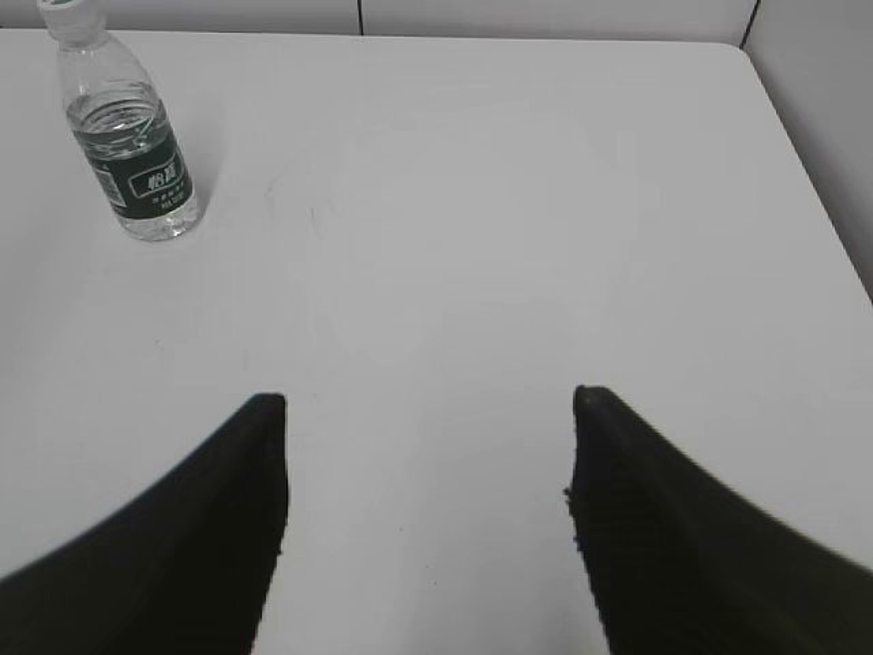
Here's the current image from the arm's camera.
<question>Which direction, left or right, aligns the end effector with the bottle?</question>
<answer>The bottle? left.</answer>
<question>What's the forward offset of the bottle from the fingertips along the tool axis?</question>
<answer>It's 12.6 inches.</answer>
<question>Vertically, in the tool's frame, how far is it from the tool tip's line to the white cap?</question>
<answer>2.4 inches up in the wrist view.</answer>
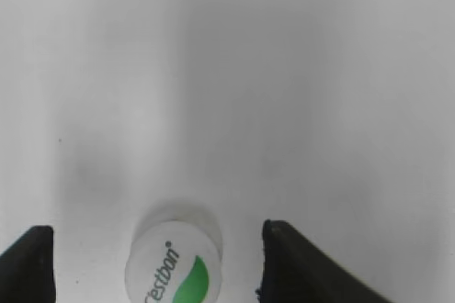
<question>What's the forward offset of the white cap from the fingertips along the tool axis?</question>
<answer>It's 0.3 inches.</answer>
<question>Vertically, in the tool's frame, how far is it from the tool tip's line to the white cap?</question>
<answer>0.5 inches down in the wrist view.</answer>
